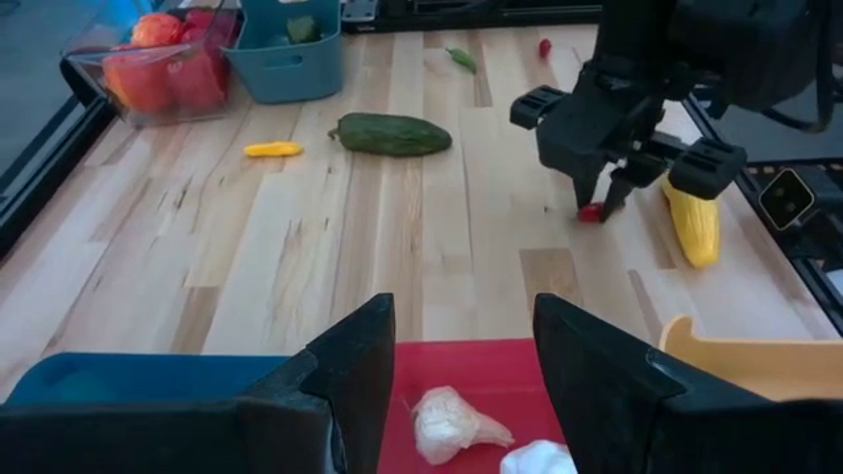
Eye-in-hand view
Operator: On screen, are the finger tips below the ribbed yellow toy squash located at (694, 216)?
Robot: yes
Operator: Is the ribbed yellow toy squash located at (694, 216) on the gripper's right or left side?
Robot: right
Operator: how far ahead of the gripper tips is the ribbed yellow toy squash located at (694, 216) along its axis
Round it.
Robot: ~0.26 meters
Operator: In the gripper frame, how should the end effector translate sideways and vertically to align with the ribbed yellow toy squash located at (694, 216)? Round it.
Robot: 0.22 meters right and 0.05 meters down
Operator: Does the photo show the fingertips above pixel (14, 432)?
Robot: yes
